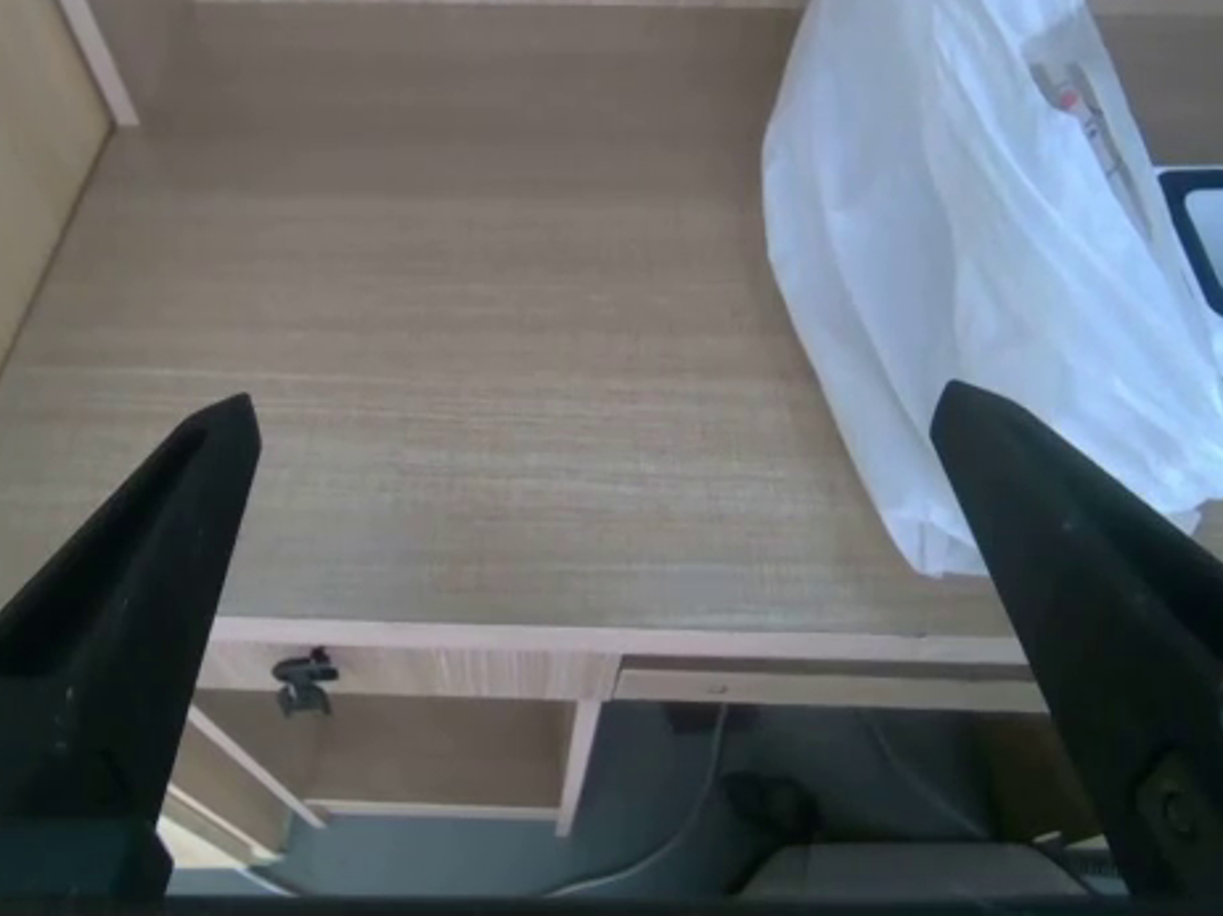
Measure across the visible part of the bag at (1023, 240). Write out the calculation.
Actual size ≈ 16.9 cm
Endpoints: (796, 323), (1157, 193)
Size in pixels = sqrt((1157 - 796)^2 + (323 - 193)^2) = 384 px
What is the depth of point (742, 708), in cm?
100.6
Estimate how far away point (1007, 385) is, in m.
0.303
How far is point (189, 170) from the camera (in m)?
0.502
